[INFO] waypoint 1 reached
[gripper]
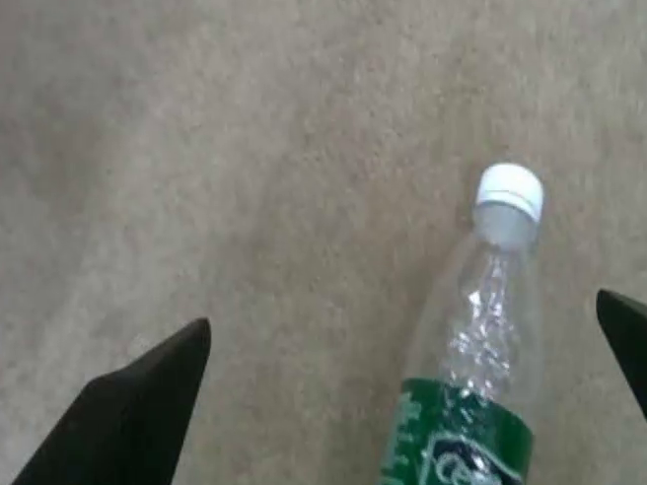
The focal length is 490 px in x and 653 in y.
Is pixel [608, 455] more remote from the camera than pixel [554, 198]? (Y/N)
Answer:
N
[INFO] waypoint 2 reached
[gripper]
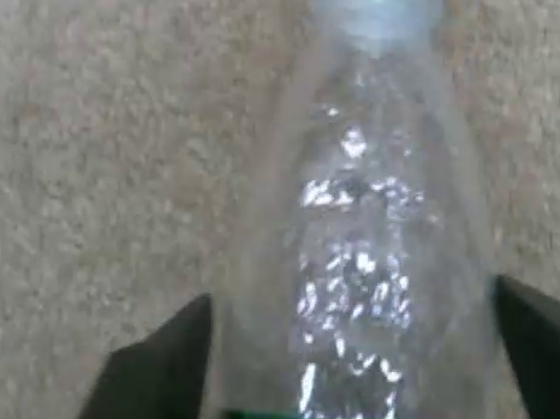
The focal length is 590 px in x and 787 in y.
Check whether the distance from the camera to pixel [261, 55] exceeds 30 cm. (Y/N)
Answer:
N
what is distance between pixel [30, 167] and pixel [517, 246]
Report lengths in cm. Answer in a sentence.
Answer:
The distance separating pixel [30, 167] and pixel [517, 246] is roughly 13.8 cm.
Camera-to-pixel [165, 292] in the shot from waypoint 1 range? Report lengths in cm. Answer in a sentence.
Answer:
Pixel [165, 292] in the shot from waypoint 1 is at a depth of 28.2 cm.
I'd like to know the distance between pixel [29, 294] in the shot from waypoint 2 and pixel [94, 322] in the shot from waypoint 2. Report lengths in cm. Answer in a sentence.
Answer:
Going straight from pixel [29, 294] in the shot from waypoint 2 to pixel [94, 322] in the shot from waypoint 2 covers 2.0 cm.
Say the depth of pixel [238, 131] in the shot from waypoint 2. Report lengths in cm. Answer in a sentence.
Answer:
The camera is separated from pixel [238, 131] in the shot from waypoint 2 by 17.0 cm.
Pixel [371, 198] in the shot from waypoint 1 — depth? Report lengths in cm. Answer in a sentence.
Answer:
From the lens, pixel [371, 198] in the shot from waypoint 1 is about 27.4 cm away.
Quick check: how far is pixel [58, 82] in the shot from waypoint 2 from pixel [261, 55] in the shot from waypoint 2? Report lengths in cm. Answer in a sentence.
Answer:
The distance from pixel [58, 82] in the shot from waypoint 2 to pixel [261, 55] in the shot from waypoint 2 is 5.9 cm.
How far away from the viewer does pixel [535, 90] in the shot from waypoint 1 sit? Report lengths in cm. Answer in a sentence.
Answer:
As far as I can tell, pixel [535, 90] in the shot from waypoint 1 is 27.3 cm from the camera.
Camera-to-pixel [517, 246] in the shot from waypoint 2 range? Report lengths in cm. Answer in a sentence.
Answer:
The estimated depth of pixel [517, 246] in the shot from waypoint 2 from the camera is 15.8 cm.
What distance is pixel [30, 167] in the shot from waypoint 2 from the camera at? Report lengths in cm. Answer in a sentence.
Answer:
From where the picture was taken, pixel [30, 167] in the shot from waypoint 2 is about 17.4 cm away.
